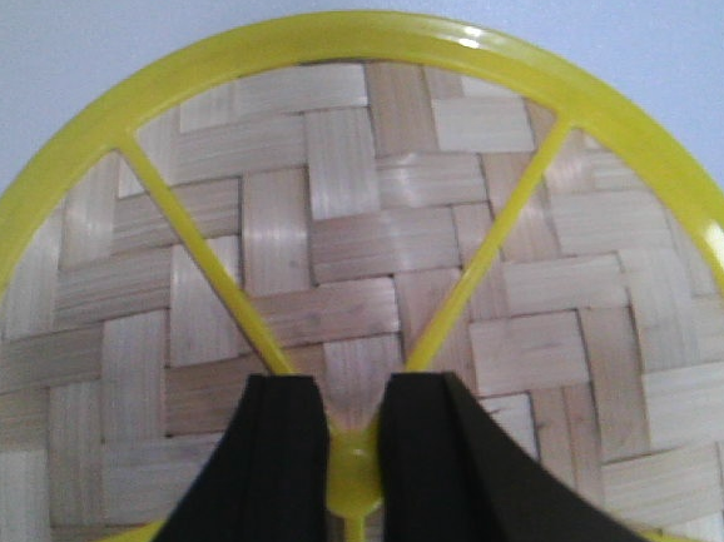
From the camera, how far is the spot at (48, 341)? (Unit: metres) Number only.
0.142
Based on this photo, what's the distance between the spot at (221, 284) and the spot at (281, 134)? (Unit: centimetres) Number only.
4.0
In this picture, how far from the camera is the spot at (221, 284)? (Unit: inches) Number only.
5.5
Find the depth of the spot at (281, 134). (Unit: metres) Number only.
0.151
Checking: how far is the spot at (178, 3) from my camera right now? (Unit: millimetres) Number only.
317
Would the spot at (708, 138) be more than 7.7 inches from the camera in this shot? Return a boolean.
true
